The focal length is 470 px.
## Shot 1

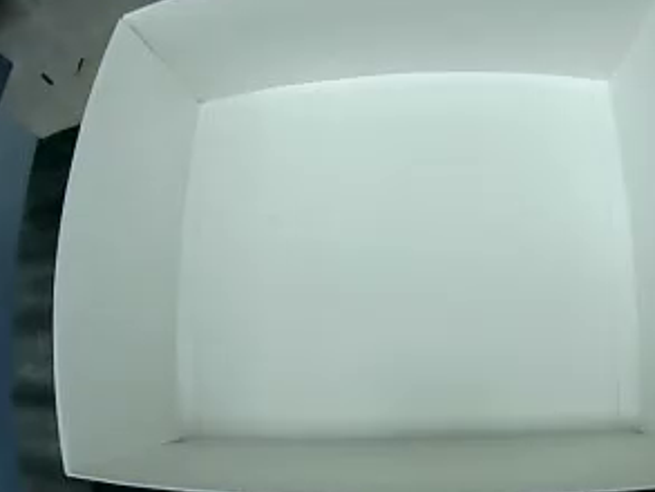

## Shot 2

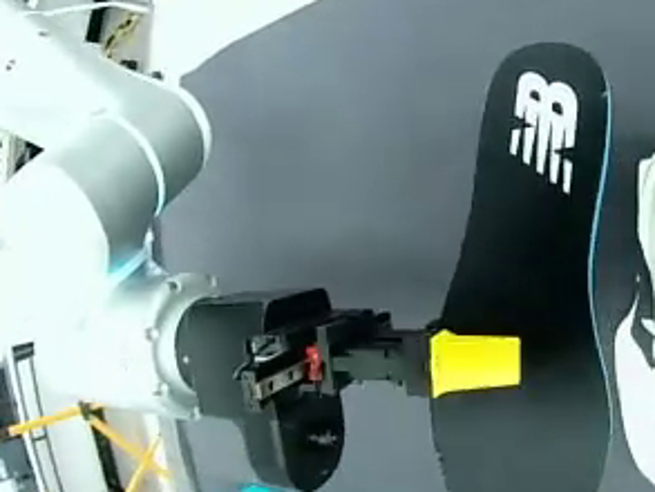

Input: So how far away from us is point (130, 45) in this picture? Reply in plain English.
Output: It's roughly 2622 millimetres from the lens.
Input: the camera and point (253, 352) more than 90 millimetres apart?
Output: yep
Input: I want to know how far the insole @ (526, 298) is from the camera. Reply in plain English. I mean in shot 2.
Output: That's 189 millimetres.
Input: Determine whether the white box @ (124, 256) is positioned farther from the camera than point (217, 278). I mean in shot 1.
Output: nope
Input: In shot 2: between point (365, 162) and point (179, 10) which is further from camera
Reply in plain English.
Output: Probably point (179, 10).
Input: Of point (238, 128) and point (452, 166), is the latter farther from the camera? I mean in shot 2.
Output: nope
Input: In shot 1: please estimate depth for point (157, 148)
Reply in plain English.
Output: It's about 363 millimetres away.
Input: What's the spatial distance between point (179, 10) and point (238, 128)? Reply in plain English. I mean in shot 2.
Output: I get 2079 millimetres.
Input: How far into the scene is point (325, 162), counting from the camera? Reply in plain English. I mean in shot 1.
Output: Around 381 millimetres.
